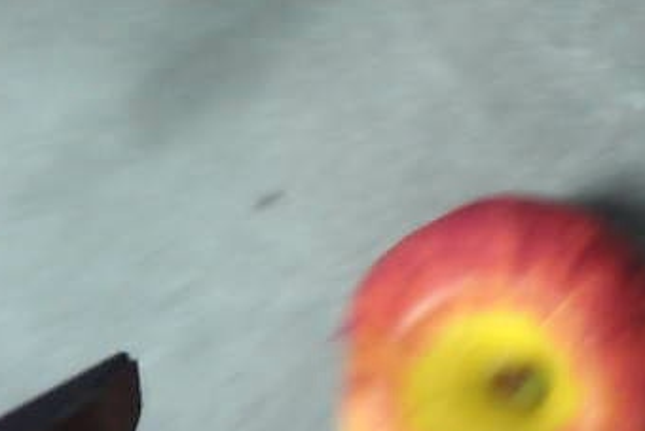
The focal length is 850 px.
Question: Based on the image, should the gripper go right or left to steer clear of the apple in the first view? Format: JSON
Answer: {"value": "left"}

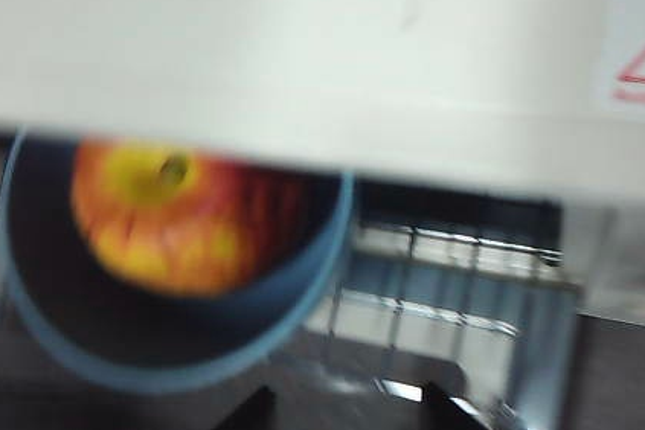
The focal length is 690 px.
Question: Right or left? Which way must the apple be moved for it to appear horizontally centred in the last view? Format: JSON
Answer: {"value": "right"}

